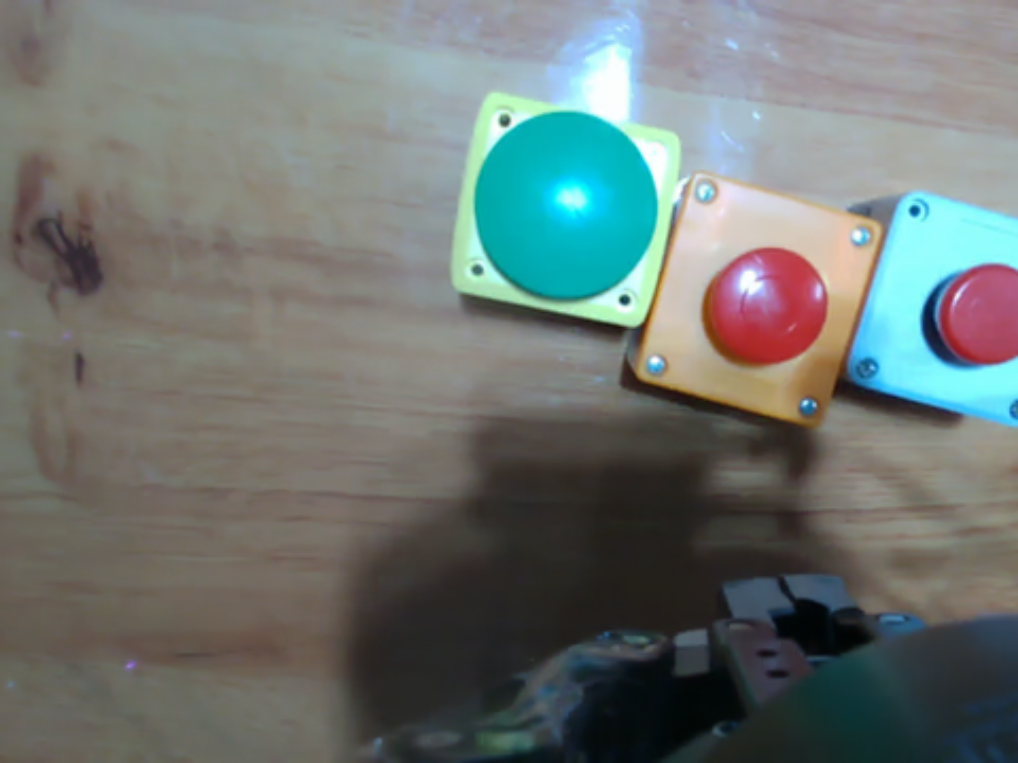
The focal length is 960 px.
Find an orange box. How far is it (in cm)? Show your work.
Location: (745, 340)
Endpoints: (723, 404), (787, 197)
Size in the image = sqrt((787 - 723)^2 + (404 - 197)^2) = 217 px
Physical size ≈ 7.8 cm
Distance from the camera = focal length * physical size / size in the image = 960 * 7.8 / 217 = 34.5 cm
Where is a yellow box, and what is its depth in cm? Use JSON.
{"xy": [618, 306], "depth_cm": 34.2}
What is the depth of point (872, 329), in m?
0.344
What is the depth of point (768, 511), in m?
0.424
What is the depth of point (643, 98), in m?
0.398
